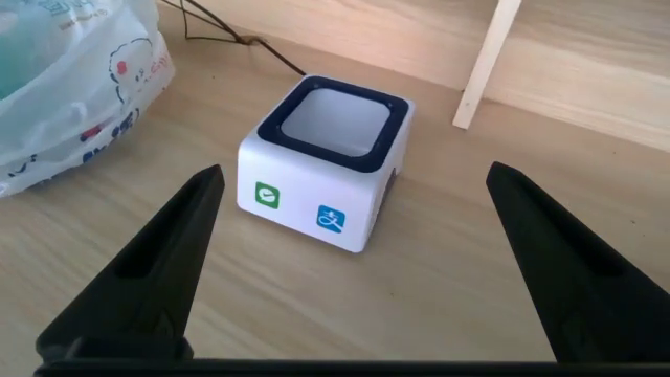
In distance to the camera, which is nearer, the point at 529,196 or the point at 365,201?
the point at 529,196

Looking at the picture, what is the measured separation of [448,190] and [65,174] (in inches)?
12.12

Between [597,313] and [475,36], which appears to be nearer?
[597,313]

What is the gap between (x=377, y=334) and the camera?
0.191 m

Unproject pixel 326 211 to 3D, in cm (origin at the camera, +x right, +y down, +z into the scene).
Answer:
(-0.6, 1.3, 22.0)

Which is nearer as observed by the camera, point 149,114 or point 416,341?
point 416,341

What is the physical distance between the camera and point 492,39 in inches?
12.84

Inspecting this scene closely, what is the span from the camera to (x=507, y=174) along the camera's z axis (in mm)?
107

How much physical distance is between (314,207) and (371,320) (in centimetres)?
7.7

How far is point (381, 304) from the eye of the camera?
0.205 meters

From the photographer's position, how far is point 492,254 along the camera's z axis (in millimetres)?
245

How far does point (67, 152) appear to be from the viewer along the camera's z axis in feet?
0.769

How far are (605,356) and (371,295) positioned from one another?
0.147m

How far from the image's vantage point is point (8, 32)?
266 mm

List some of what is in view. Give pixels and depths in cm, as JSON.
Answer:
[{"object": "scanner", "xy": [326, 159], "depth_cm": 21.3}]

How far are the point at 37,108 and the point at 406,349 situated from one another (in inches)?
11.38

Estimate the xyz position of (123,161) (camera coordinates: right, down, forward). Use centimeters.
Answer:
(-17.2, -2.4, 27.4)

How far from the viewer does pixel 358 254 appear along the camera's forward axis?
231 millimetres
